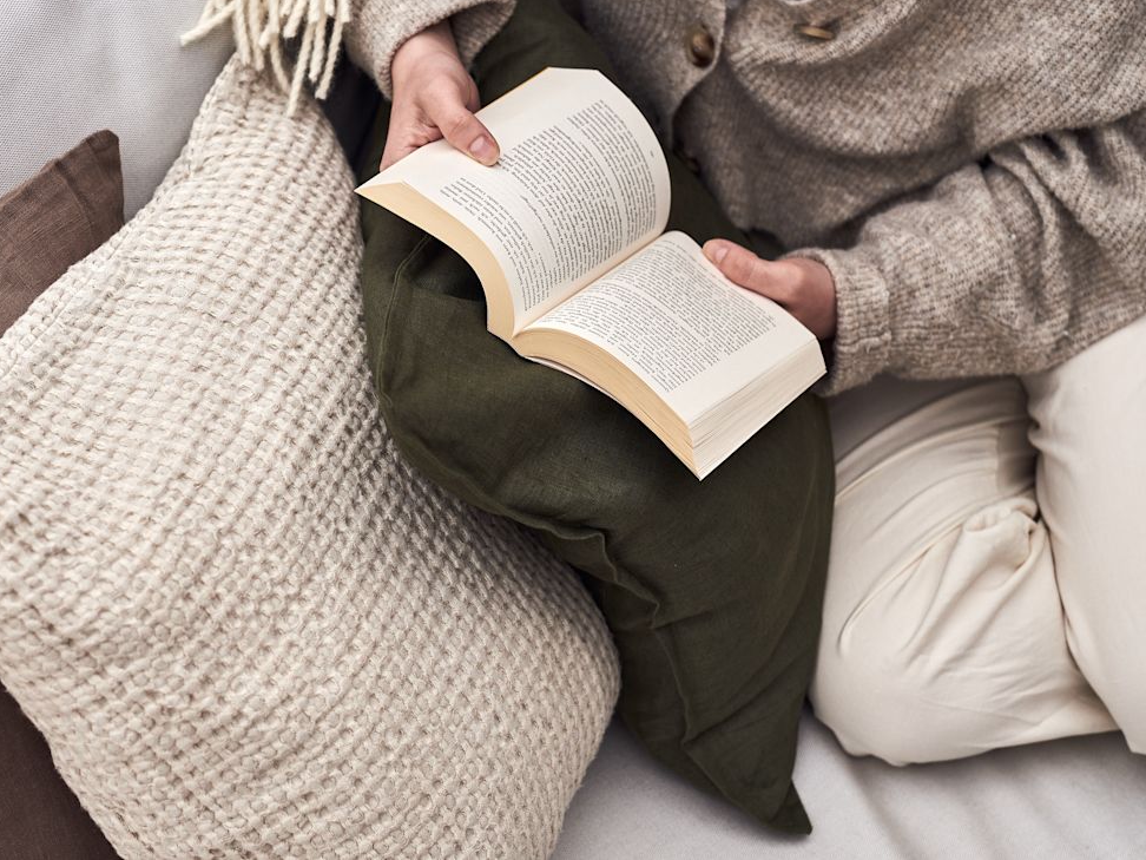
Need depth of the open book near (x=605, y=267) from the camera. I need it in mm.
820 millimetres
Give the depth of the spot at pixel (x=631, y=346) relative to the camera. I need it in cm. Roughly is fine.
75 centimetres
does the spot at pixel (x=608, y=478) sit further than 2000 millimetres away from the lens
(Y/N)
N
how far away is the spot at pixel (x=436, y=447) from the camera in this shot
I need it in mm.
741 millimetres
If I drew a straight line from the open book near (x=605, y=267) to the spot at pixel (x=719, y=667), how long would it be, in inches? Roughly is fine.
8 inches
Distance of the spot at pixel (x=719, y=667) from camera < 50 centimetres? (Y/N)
N
